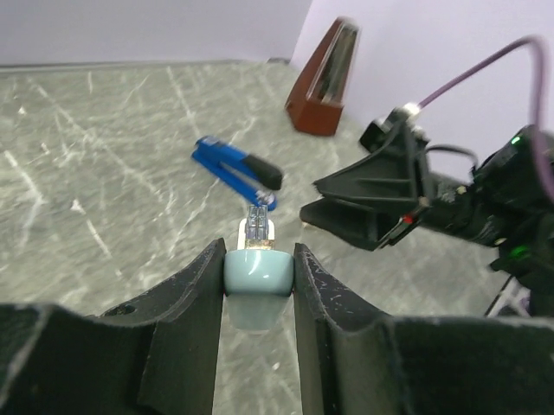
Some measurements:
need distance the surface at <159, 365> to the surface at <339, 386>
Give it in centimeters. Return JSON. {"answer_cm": 3.3}
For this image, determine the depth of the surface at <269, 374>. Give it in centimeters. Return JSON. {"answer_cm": 34.4}
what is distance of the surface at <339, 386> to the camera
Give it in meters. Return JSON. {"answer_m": 0.060}
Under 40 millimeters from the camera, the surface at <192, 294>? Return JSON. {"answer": false}
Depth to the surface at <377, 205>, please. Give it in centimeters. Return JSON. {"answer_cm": 27.3}
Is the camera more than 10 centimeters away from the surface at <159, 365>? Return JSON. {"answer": false}
